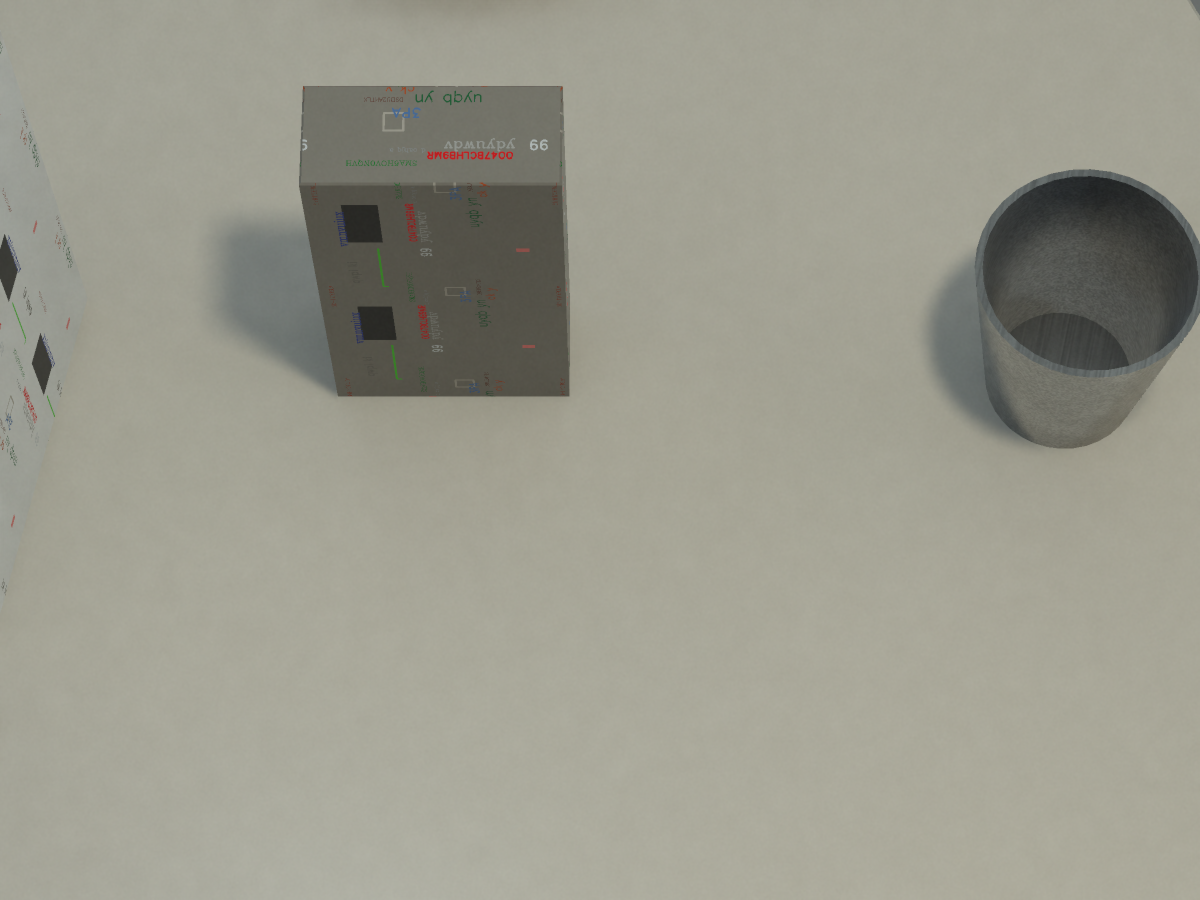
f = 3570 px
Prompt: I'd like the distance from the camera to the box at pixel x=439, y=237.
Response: 1.31 m.

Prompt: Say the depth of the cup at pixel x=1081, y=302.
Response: 1.44 m.

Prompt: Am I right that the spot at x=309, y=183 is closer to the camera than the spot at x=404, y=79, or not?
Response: Yes.

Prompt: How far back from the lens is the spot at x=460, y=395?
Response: 1.44 m.

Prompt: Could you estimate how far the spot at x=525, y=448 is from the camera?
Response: 1.43 m.

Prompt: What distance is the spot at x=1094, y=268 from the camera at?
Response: 1.42 m.

